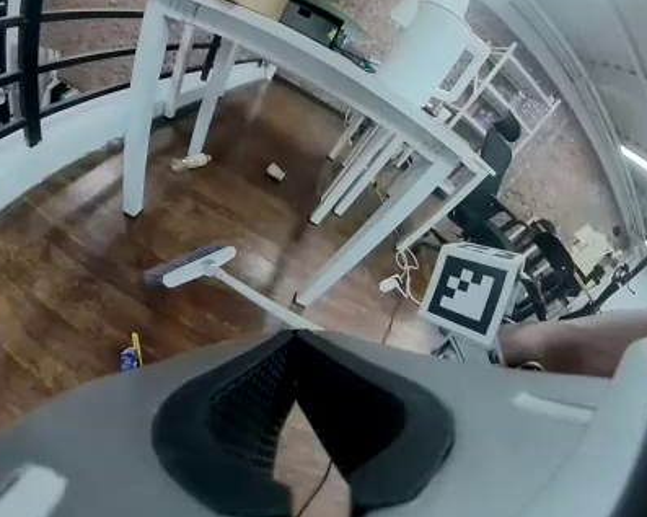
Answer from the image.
Q: how far away is point (x=439, y=388) from point (x=219, y=136)
(Unit: mm) Digits only.
A: 1620
Q: For this image, determine the depth of point (x=308, y=139). (Unit: mm) Digits only.
A: 1983
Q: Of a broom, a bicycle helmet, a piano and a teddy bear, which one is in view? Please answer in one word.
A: Broom
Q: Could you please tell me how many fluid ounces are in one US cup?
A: There are 8 US fluid ounces in one US cup.
Q: What is the Euclidean distance between point (x=259, y=93) and the white table at (x=253, y=30), in mm? Digits only.
A: 2244
Q: Is point (x=312, y=441) more remote from the camera than the white table at (x=253, y=30)?
A: Yes.
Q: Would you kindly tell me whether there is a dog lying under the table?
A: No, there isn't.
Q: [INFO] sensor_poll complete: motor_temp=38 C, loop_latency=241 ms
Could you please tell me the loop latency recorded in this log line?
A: 241 ms
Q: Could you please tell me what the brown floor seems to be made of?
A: Wood
